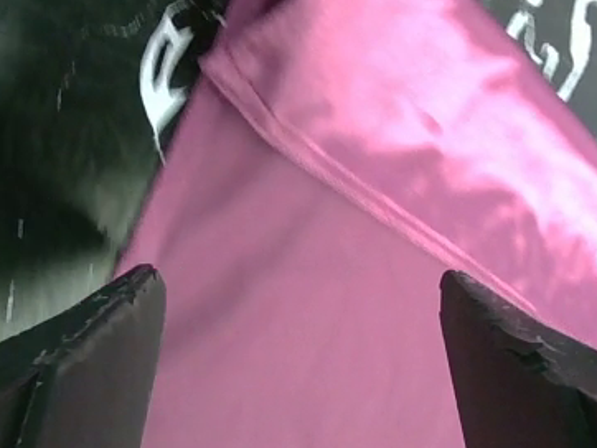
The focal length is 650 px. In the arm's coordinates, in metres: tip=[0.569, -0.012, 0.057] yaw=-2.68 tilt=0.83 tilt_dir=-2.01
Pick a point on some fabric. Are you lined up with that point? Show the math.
Fabric: at (371, 142)
Going straight down, the gripper lands at: (221, 229)
Offset right in the picture ≈ 0.052 m
Offset up in the picture ≈ 0.015 m
Picture right, in the arm's axes = (cos(yaw), sin(yaw)) = (cos(-2.68), sin(-2.68)) = (-0.895, -0.445)
Picture up, in the arm's axes = (-sin(yaw), cos(yaw)) = (0.445, -0.895)
Move = offset right × picture right + offset up × picture up = 0.052 × (-0.895, -0.445) + 0.015 × (0.445, -0.895) = (-0.040, -0.037) m
Target = tip + move = (0.569, -0.012) + (-0.040, -0.037) = (0.529, -0.049) m
Distance to move = √((-0.040)² + (-0.037)²) = 0.054 m
Lined up (within 0.02 m)? 0.054 ≥ 0.02, so no
